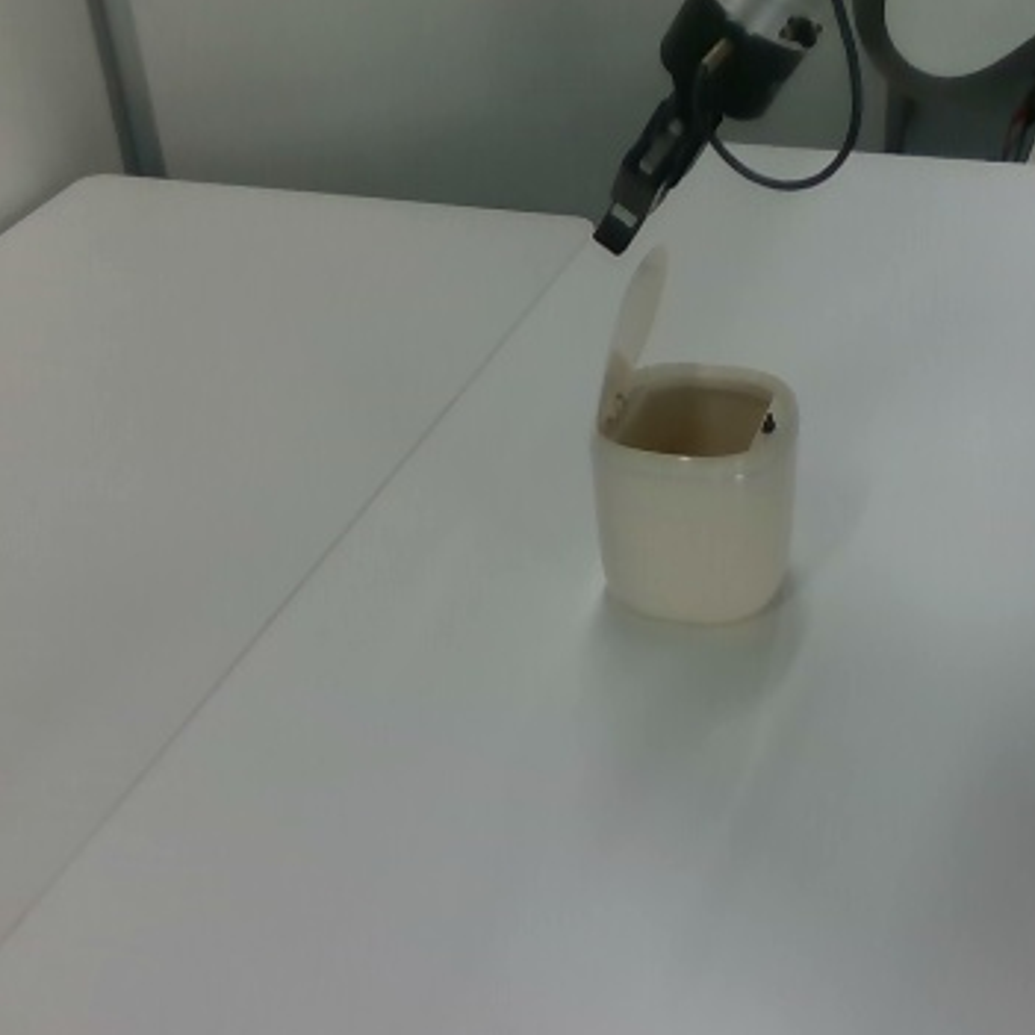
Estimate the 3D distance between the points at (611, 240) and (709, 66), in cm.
14.5
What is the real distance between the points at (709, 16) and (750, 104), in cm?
5.6
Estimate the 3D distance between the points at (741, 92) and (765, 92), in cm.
1.5
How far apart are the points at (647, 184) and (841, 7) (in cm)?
14.5
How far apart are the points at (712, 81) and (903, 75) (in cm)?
15.4
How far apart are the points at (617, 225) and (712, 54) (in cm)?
14.0
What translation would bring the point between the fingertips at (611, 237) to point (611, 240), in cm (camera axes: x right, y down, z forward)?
0.0, 0.5, -1.4
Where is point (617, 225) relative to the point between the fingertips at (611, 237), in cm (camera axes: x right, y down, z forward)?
0.3, -0.2, -2.3
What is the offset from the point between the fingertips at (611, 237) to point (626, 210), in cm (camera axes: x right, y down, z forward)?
0.8, -1.1, -2.6
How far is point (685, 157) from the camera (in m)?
1.069
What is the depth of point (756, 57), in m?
1.002
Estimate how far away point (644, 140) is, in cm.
107.4
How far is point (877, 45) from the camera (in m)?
0.890
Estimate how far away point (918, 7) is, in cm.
85.8
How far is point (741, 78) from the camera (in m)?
1.012
